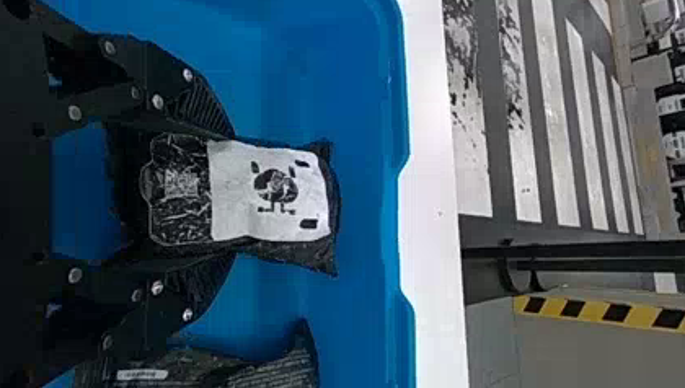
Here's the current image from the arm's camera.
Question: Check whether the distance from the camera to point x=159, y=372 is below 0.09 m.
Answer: no

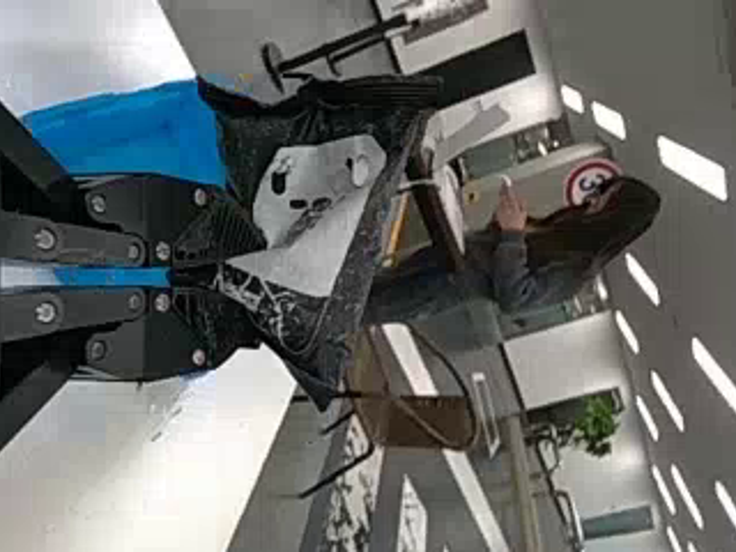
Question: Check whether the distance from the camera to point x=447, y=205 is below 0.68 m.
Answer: no

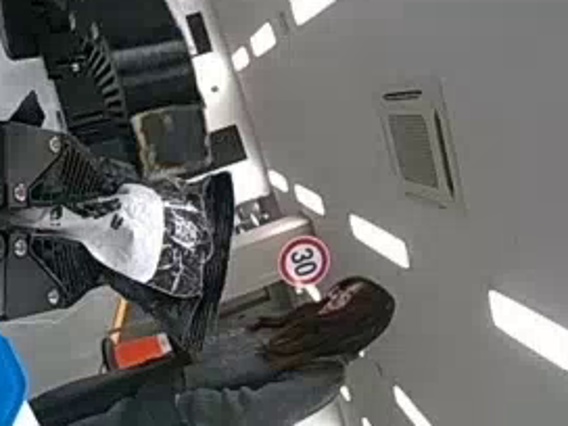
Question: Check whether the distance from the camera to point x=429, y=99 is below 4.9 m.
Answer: yes

